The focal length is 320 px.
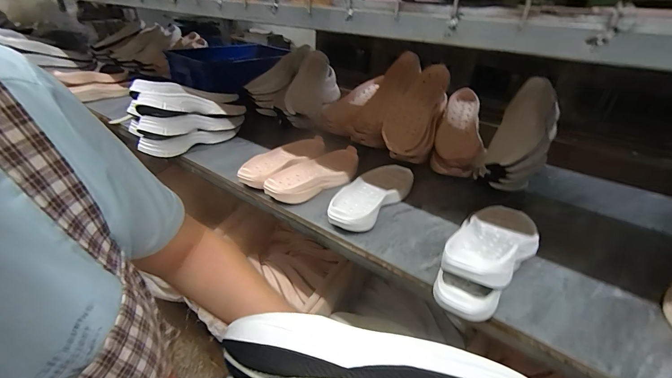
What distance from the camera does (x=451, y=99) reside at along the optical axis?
93.2 centimetres

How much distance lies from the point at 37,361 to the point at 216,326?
828 millimetres

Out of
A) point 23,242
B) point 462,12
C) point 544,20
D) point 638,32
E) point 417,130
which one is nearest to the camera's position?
point 23,242

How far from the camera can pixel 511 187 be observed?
2.413 ft

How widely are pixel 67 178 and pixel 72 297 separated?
74mm

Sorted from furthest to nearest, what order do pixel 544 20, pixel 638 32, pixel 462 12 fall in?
1. pixel 462 12
2. pixel 544 20
3. pixel 638 32

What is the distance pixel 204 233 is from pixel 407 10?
358mm

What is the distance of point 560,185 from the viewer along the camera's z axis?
0.82 meters

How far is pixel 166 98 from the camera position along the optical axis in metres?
0.78

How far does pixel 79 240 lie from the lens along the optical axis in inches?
8.13

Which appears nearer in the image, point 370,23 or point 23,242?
point 23,242

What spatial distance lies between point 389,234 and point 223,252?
1.092ft

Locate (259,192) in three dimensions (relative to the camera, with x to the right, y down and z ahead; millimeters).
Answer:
(-169, 7, 700)

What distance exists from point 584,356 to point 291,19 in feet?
2.00

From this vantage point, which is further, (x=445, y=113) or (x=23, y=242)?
(x=445, y=113)

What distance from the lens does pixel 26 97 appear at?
18.6 cm

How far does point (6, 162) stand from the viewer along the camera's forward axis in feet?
0.58

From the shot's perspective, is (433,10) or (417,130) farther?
(417,130)

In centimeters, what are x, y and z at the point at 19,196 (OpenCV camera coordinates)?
(-17.9, 0.4, 18.0)

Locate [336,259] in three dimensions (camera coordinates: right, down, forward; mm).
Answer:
(1, 281, 1270)

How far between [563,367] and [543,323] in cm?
5.4

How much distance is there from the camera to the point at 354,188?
688 mm

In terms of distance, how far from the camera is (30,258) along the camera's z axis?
0.577ft
